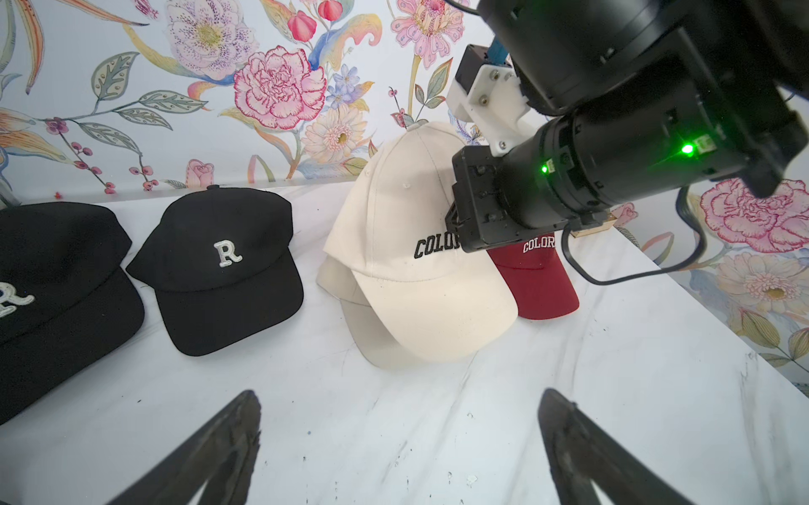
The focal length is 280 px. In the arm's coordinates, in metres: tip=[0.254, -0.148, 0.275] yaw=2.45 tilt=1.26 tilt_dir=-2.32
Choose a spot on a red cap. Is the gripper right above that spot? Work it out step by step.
Red cap: pixel (529, 265)
Going straight down, the gripper lands at: (353, 501)
Error right in the picture ~ 0.254 m
Error up in the picture ~ 0.279 m
Picture right, in the arm's axes = (cos(yaw), sin(yaw)) = (cos(2.45), sin(2.45)) = (-0.770, 0.638)
Picture up, in the arm's axes = (-sin(yaw), cos(yaw)) = (-0.638, -0.770)
Move = error right * picture right + error up * picture up = 0.254 * (-0.770, 0.638) + 0.279 * (-0.638, -0.770) = (-0.374, -0.053) m
Goal = tip + move = (0.254, -0.148) + (-0.374, -0.053) = (-0.120, -0.201) m
Length of the move = sqrt((-0.374)**2 + (-0.053)**2) = 0.378 m
Lined up (within 0.02 m)? 0.378 >= 0.02, so no
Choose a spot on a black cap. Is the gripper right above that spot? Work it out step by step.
Black cap: pixel (215, 261)
Going straight down, the gripper lands at: (353, 501)
Error right in the picture ~ -0.204 m
Error up in the picture ~ 0.214 m
Picture right, in the arm's axes = (cos(yaw), sin(yaw)) = (cos(2.45), sin(2.45)) = (-0.770, 0.638)
Picture up, in the arm's axes = (-sin(yaw), cos(yaw)) = (-0.638, -0.770)
Move = error right * picture right + error up * picture up = -0.204 * (-0.770, 0.638) + 0.214 * (-0.638, -0.770) = (0.021, -0.295) m
Goal = tip + move = (0.254, -0.148) + (0.021, -0.295) = (0.275, -0.443) m
Length of the move = sqrt(0.021**2 + (-0.295)**2) = 0.296 m
Lined up (within 0.02 m)? 0.296 >= 0.02, so no
